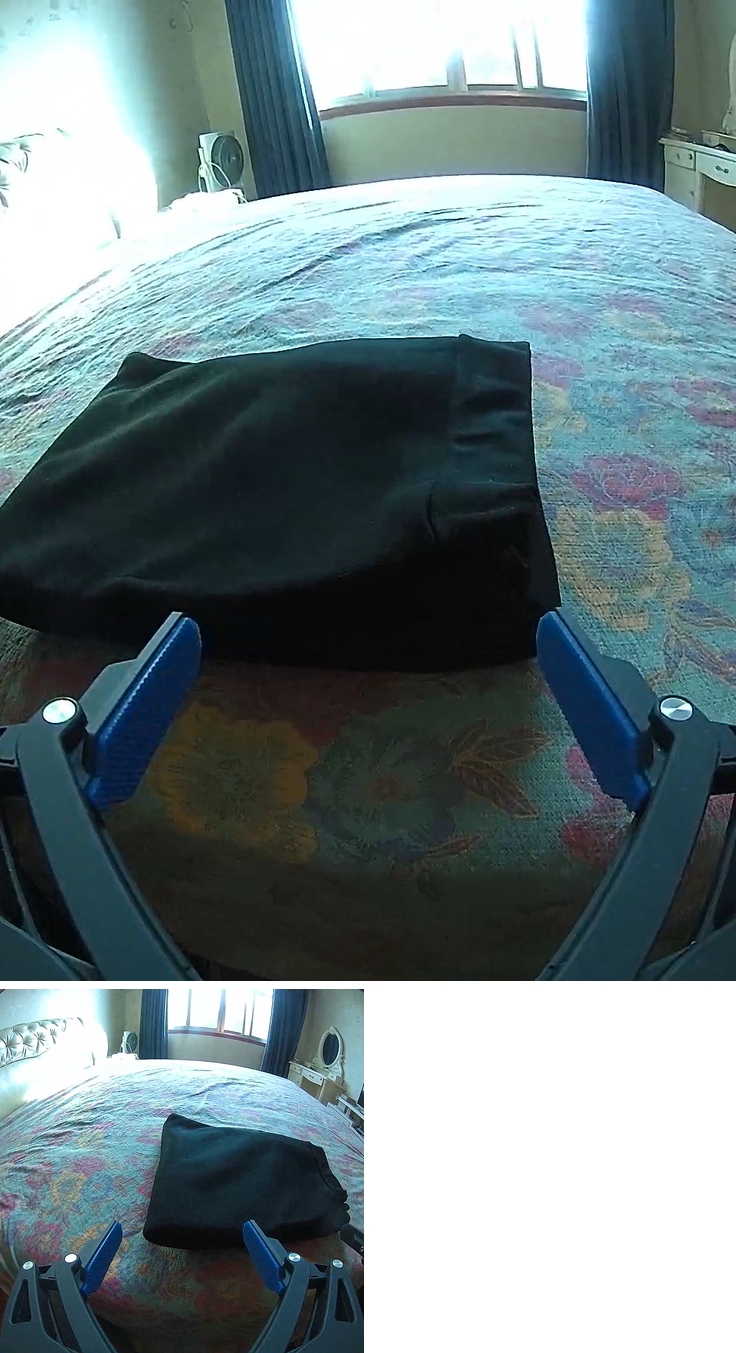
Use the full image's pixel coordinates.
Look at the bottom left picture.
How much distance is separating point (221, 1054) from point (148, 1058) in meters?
1.209

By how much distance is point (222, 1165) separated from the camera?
25.2cm

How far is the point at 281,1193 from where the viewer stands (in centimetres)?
22.2

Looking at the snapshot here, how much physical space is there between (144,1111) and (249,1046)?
2870 millimetres

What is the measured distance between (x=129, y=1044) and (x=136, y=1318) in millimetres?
2722

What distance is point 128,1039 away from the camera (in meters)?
1.830

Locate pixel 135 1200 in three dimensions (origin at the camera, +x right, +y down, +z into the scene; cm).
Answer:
(-6.3, 4.0, 22.8)

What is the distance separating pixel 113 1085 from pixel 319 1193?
2.538 feet

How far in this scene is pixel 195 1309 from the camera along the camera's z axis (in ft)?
0.435

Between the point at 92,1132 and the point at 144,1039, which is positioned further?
the point at 144,1039

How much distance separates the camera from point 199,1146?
0.929 feet

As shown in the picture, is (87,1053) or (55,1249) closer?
(55,1249)

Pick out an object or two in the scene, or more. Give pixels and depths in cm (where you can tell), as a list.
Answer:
- black pants (237, 1179): 23.4 cm
- floral bedspread (69, 1163): 26.9 cm
- tufted cream headboard (14, 1050)
- oval mirror (327, 1053)
- small fan (129, 1042): 188.0 cm

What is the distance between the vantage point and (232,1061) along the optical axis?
2388mm

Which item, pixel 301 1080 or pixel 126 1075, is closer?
pixel 126 1075

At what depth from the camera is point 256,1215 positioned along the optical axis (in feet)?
0.647

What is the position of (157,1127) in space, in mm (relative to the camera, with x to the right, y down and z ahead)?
(-53, -93, 364)

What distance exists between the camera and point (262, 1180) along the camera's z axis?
23.6cm
